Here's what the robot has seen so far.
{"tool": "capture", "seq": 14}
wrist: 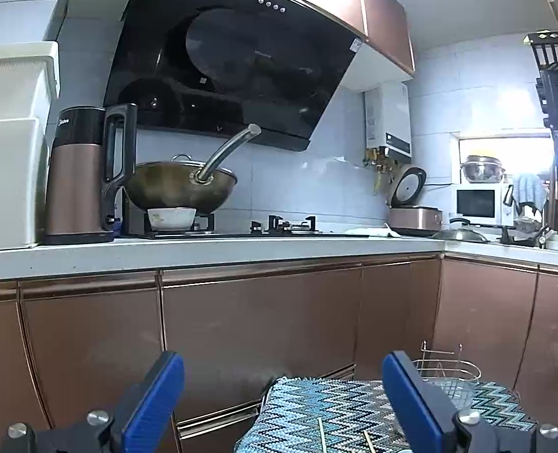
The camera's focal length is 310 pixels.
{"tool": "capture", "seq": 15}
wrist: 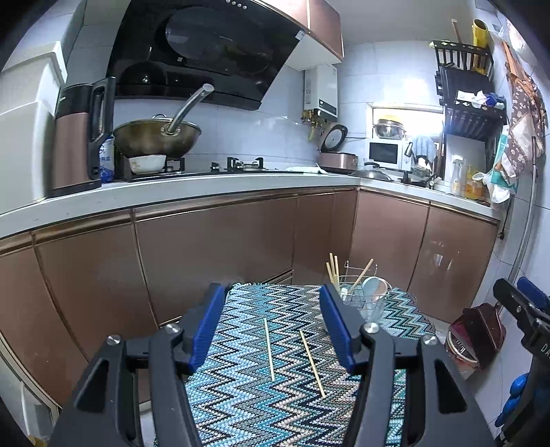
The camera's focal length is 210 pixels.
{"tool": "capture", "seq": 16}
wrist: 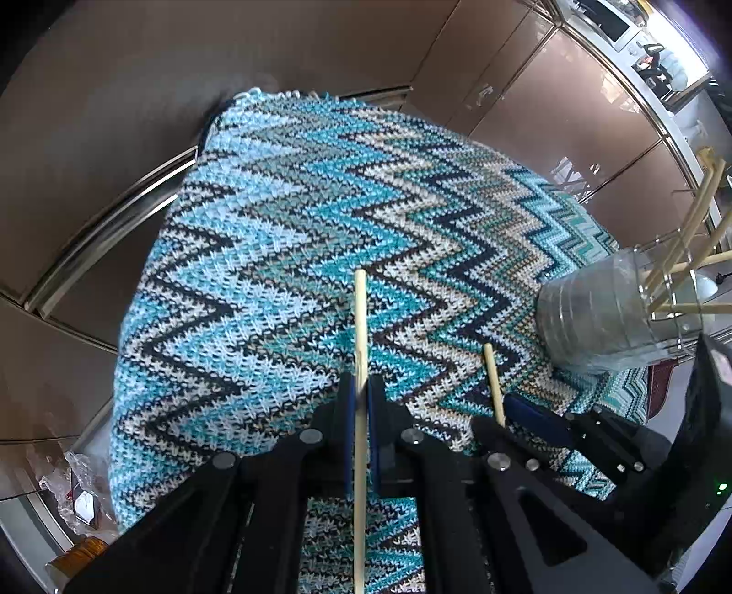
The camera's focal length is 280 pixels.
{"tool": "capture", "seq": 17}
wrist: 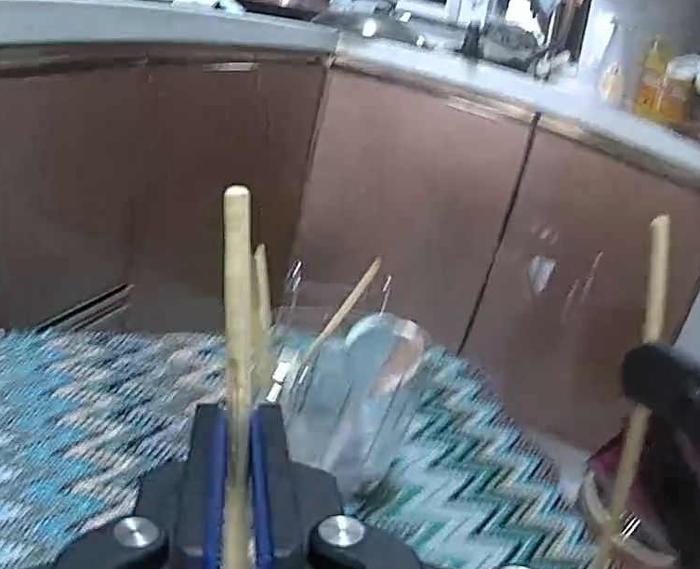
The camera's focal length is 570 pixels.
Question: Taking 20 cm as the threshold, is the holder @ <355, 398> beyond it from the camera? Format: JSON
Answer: {"value": true}

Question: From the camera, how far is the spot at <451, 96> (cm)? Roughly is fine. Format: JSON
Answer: {"value_cm": 110}

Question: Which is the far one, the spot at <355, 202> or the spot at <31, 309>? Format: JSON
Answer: {"value": "spot at <355, 202>"}

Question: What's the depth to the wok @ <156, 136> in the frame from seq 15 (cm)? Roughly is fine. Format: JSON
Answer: {"value_cm": 51}

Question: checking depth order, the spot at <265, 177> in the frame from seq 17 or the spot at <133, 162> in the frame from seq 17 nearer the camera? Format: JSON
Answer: {"value": "spot at <133, 162> in the frame from seq 17"}

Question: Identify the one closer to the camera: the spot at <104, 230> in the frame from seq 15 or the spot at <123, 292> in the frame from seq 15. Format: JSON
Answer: {"value": "spot at <104, 230> in the frame from seq 15"}

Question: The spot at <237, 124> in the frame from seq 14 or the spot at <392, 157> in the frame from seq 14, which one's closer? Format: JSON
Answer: {"value": "spot at <237, 124> in the frame from seq 14"}

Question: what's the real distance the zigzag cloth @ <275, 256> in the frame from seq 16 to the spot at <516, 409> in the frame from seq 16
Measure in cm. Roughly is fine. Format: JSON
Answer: {"value_cm": 17}

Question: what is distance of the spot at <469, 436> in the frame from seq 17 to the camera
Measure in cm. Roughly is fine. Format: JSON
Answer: {"value_cm": 57}

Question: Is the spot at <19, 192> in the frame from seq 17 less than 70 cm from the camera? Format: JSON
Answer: {"value": true}

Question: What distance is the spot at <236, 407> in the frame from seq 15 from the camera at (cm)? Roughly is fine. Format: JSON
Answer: {"value_cm": 27}

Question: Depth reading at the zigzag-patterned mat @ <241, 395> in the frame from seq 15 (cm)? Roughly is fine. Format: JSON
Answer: {"value_cm": 30}

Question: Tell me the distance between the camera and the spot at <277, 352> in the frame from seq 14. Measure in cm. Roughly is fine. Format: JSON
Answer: {"value_cm": 68}

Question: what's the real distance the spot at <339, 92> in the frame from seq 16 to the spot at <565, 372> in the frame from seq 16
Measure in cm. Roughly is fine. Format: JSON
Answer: {"value_cm": 38}

